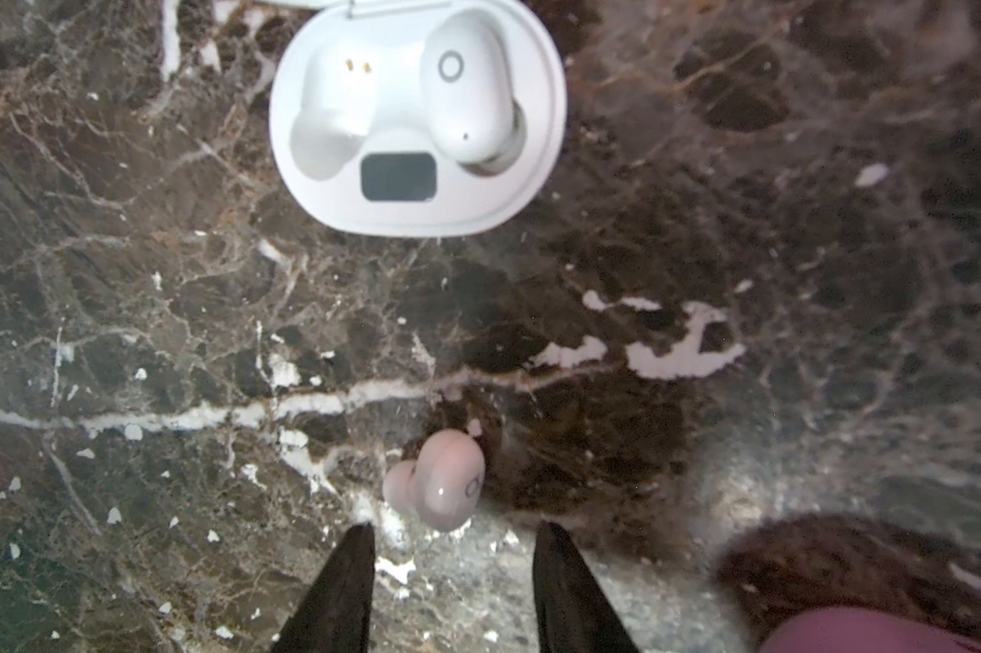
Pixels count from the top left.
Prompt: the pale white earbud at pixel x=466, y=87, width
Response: 1.4 centimetres

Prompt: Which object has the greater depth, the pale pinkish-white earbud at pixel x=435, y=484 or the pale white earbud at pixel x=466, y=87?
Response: The pale pinkish-white earbud

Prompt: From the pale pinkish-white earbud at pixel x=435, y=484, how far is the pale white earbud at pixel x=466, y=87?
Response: 7.8 centimetres

